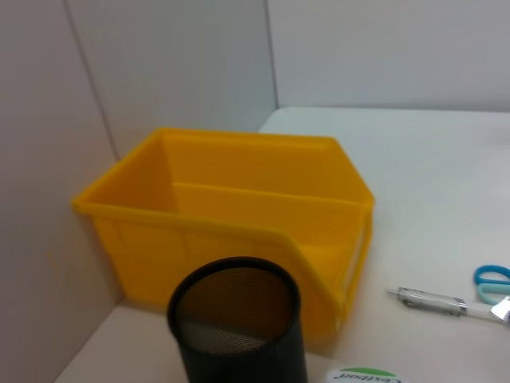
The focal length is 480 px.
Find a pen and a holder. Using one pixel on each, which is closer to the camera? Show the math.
Pen: at (433, 300), depth ≈ 40.3 cm
Holder: at (238, 319), depth ≈ 34.6 cm
Comparison: 34.6 < 40.3
Closer: holder
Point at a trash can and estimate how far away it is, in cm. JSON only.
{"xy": [238, 207], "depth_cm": 49.4}
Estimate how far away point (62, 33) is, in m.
0.367
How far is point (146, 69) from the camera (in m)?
0.468
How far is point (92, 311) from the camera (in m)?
0.428
